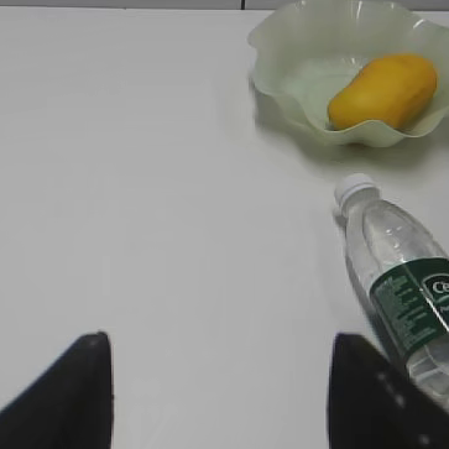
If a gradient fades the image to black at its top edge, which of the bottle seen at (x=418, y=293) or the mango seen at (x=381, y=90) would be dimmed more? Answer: the mango
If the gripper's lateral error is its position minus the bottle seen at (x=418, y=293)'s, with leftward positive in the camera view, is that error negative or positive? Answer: positive
